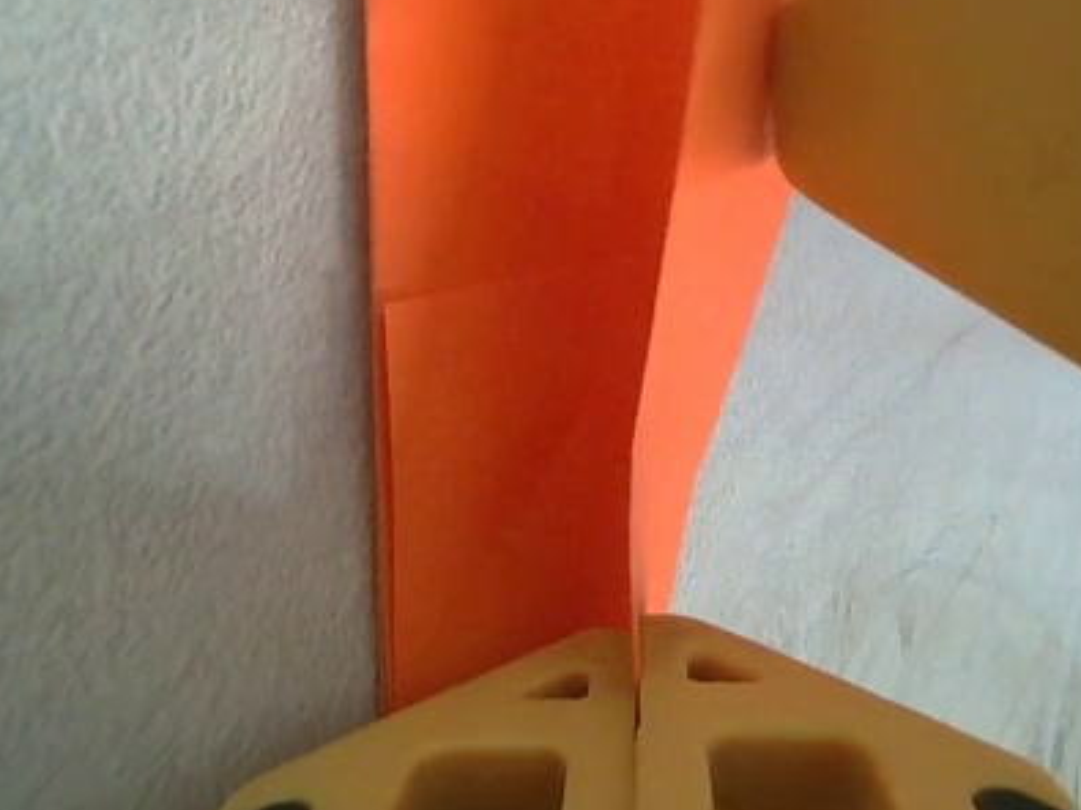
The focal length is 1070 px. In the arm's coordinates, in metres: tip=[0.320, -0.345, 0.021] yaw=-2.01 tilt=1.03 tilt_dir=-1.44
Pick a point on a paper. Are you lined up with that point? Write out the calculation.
Paper: pixel (537, 67)
Going straight down, the gripper lands at: (548, 646)
Error right in the picture ≈ -0.009 m
Error up in the picture ≈ 0.051 m
Picture right, in the arm's axes = (cos(yaw), sin(yaw)) = (cos(-2.01), sin(-2.01)) = (-0.425, -0.905)
Picture up, in the arm's axes = (-sin(yaw), cos(yaw)) = (0.905, -0.425)
Move = error right × picture right + error up × picture up = -0.009 × (-0.425, -0.905) + 0.051 × (0.905, -0.425) = (0.050, -0.014) m
New position = tip + move = (0.320, -0.345) + (0.050, -0.014) = (0.370, -0.359) m
Length of the move = √(0.050² + (-0.014)²) = 0.052 m
Lined up (within 0.02 m)? 0.052 ≥ 0.02, so no
